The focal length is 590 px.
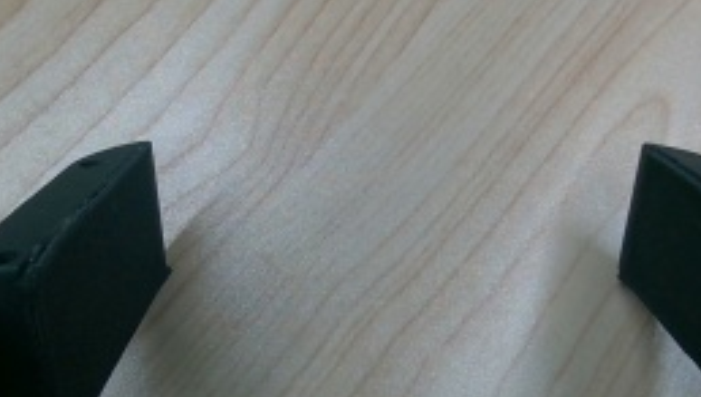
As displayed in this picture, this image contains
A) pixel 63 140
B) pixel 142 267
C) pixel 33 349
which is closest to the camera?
pixel 33 349

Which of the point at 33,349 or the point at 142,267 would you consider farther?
the point at 142,267

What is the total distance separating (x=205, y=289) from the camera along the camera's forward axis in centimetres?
10.1

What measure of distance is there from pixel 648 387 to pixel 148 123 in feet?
0.326

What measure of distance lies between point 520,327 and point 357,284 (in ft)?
0.092

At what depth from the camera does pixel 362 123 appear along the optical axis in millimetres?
114

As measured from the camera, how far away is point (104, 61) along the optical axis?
0.119 m

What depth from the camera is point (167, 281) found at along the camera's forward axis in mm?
103

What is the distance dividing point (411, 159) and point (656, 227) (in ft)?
0.144

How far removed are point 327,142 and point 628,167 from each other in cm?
5.7

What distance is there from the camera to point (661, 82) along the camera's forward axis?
11.8 centimetres

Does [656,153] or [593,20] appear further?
[593,20]

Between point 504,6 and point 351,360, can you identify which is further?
point 504,6

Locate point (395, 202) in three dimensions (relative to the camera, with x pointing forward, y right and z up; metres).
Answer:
(0.108, 0.008, -0.001)

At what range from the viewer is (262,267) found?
10.3 cm

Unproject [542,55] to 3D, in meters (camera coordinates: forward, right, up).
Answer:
(0.121, 0.040, 0.030)

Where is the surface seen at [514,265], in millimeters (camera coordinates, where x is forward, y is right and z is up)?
(103, 28, -11)

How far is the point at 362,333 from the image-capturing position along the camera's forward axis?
98 mm

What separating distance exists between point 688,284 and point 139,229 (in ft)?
0.244

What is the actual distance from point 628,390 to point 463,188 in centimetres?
4.2

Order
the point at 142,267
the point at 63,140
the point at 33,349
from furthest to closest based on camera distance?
1. the point at 63,140
2. the point at 142,267
3. the point at 33,349

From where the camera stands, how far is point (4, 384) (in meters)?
0.063

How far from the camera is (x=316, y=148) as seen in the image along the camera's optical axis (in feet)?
0.367
